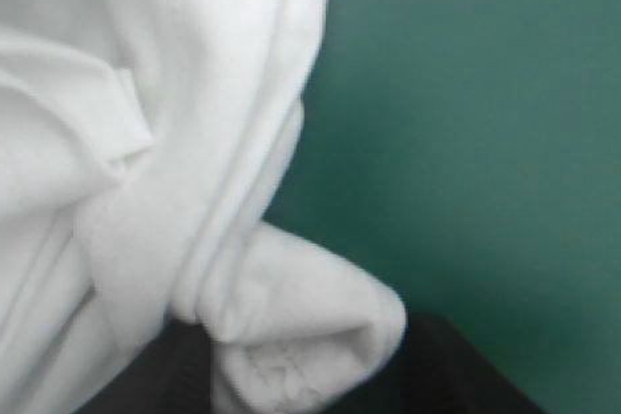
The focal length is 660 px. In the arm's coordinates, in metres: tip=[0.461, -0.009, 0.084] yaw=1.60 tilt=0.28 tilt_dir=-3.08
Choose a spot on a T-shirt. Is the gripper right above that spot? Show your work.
T-shirt: at (305, 338)
Going straight down, the gripper lands at: (310, 359)
Gap right in the image ≈ -0.001 m
Gap up in the image ≈ 0.005 m
Image right, in the arm's axes = (cos(yaw), sin(yaw)) = (cos(1.60), sin(1.60)) = (-0.029, 1.000)
Image up, in the arm's axes = (-sin(yaw), cos(yaw)) = (-1.000, -0.029)
Move = gap right × image right + gap up × image up = -0.001 × (-0.029, 1.000) + 0.005 × (-1.000, -0.029) = (-0.005, -0.001) m
New position = tip + move = (0.461, -0.009) + (-0.005, -0.001) = (0.456, -0.010) m
Length of the move = √((-0.005)² + (-0.001)²) = 0.005 m
Lined up (within 0.02 m)? 0.005 < 0.02, so yes
